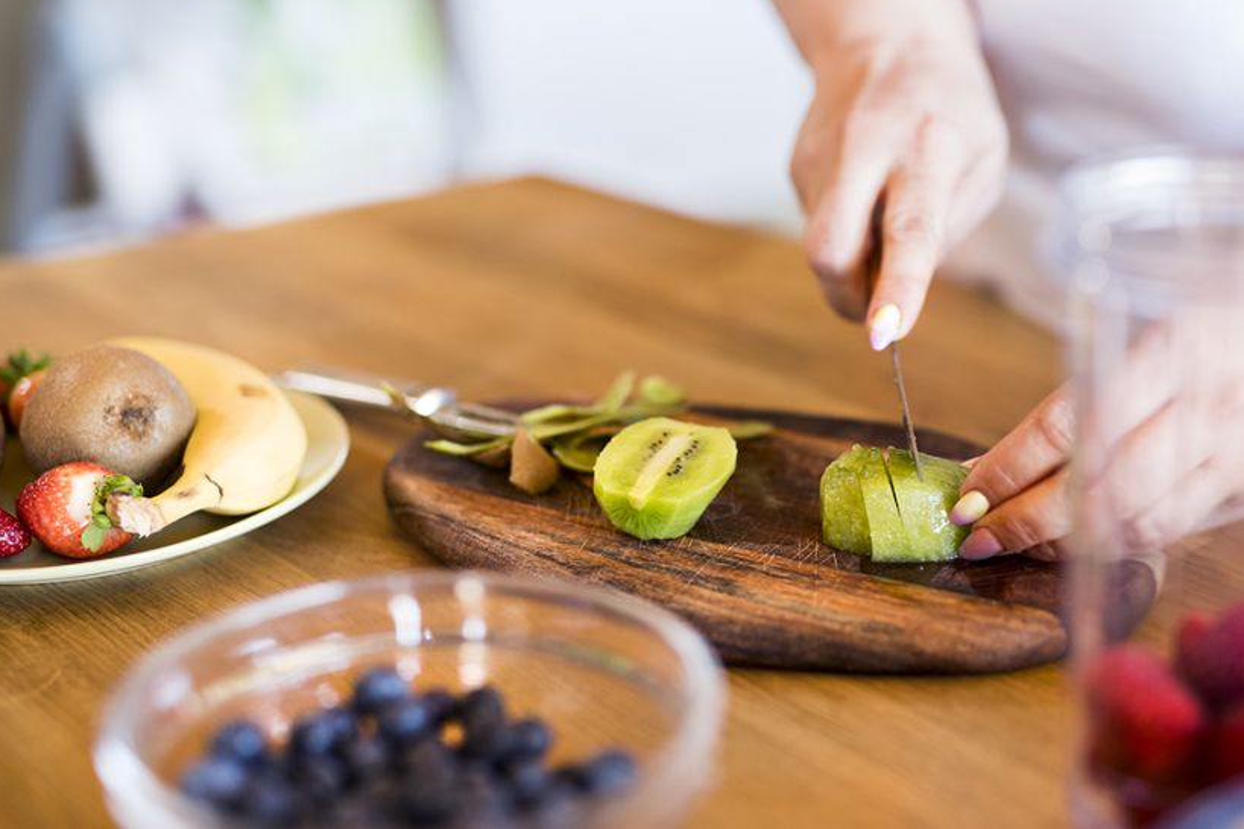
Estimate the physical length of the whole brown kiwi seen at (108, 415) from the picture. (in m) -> approximately 0.058 metres
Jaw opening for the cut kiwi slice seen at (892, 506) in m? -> approximately 0.049 metres
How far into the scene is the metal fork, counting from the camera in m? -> approximately 0.899 metres
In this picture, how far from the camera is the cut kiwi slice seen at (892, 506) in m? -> approximately 0.772 metres
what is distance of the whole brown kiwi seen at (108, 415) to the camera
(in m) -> approximately 0.801 metres
